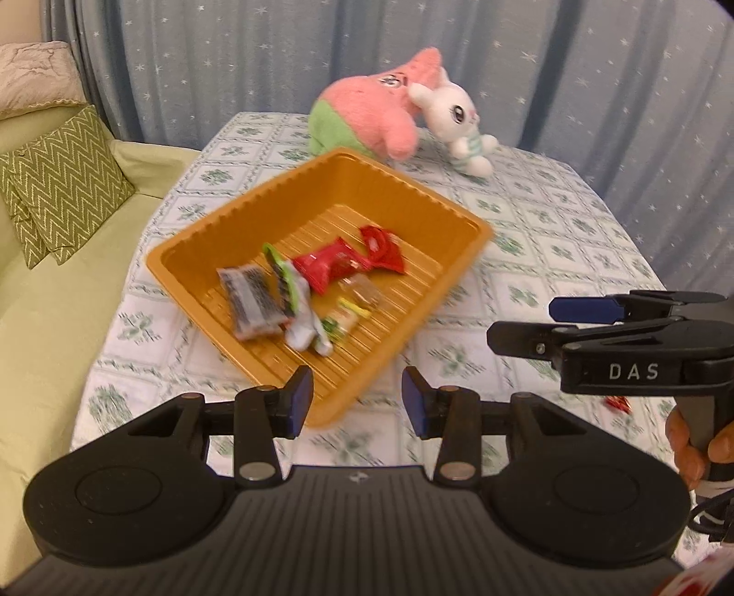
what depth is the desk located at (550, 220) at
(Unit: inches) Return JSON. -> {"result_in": 19.3}
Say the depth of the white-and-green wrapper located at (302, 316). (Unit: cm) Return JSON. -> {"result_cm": 28.7}
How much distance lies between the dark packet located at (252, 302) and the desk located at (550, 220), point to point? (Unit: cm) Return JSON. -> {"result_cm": 47.1}
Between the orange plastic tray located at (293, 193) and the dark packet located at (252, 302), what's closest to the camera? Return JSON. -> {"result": "dark packet"}
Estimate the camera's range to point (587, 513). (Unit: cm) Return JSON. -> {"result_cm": 4.0}
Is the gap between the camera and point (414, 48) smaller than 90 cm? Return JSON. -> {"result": true}
